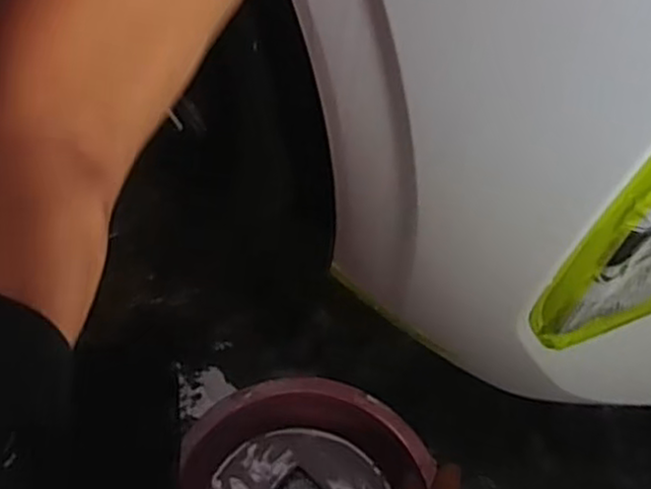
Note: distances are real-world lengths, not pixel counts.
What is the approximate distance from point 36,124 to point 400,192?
34.2 cm

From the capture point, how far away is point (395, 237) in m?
0.610

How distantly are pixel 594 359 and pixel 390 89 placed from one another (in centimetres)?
35.8

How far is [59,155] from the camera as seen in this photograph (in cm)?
24.9

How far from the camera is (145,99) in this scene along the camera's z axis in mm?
281

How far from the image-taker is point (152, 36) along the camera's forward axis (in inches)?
10.51

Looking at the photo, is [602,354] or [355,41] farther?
[602,354]

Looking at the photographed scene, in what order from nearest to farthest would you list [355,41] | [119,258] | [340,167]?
[355,41] < [340,167] < [119,258]

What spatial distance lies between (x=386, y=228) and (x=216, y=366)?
45.2cm

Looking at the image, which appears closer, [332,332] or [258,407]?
[258,407]

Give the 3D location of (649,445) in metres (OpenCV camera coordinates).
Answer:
(0.406, 0.251, 0.951)

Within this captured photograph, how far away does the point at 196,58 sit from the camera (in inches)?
11.62

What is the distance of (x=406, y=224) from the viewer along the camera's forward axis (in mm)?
578

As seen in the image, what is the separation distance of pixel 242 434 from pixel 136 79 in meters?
0.550

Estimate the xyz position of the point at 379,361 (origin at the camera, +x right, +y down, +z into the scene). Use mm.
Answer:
(70, 153, 975)

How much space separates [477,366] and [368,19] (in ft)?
1.285

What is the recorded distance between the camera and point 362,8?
44.3cm

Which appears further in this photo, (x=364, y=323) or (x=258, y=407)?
(x=364, y=323)

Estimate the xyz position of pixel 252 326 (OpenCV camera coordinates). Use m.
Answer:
(-0.100, 0.111, 0.998)

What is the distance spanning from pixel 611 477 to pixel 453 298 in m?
0.405

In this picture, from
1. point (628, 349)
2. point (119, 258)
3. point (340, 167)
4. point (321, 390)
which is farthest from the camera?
point (119, 258)

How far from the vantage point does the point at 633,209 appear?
454mm

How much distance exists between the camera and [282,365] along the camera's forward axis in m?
0.972
